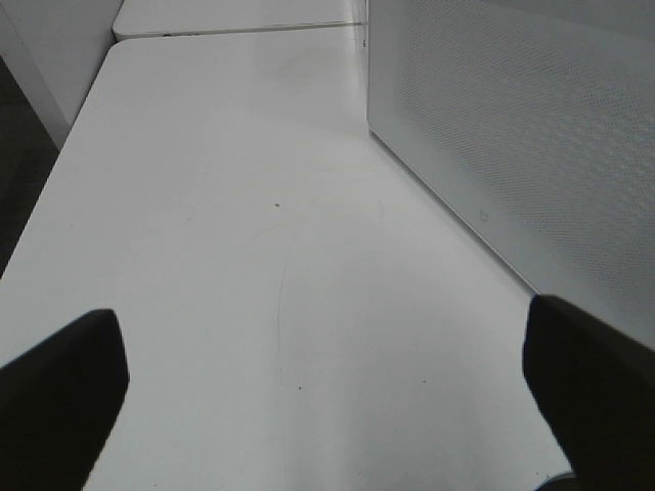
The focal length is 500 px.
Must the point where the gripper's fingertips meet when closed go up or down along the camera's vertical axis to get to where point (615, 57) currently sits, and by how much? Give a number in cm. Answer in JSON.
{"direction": "up", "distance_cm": 11.6}

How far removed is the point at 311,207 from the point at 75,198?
0.242 meters

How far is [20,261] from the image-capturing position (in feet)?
1.532

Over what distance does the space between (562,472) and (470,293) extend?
14.0 centimetres

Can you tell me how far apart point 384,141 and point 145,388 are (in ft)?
1.067

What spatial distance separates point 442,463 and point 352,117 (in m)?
0.374

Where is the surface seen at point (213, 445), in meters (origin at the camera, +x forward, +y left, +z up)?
(0.351, 0.077, -0.153)

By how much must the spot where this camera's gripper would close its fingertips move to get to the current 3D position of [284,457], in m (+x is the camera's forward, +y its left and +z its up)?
(0.222, 0.028, -0.126)

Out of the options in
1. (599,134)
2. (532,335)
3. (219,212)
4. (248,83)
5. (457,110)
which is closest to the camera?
(532,335)

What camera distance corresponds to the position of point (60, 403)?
94mm

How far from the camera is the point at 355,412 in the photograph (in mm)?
359

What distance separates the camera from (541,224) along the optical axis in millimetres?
365

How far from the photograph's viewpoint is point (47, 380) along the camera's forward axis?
0.297ft

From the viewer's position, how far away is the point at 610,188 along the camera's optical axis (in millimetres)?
297

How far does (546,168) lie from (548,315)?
0.830 feet

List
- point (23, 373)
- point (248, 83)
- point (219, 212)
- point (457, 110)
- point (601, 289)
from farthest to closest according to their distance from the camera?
point (248, 83), point (219, 212), point (457, 110), point (601, 289), point (23, 373)

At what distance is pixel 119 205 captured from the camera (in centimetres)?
50.7

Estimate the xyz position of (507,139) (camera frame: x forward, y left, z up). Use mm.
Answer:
(359, -128, 59)

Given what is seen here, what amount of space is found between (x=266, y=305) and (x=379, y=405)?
123 millimetres

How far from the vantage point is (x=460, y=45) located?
1.192 ft

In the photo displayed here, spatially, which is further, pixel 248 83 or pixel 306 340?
pixel 248 83

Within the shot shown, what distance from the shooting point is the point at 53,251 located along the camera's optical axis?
473 mm

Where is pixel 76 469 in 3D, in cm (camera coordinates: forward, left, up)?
(9.9, 4.9, -4.8)

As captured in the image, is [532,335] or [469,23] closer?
[532,335]

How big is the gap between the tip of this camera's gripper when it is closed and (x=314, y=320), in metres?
0.292

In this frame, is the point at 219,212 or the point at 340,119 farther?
the point at 340,119

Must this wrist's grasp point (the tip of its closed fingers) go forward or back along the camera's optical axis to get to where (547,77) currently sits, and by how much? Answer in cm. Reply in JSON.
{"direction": "forward", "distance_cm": 18.5}
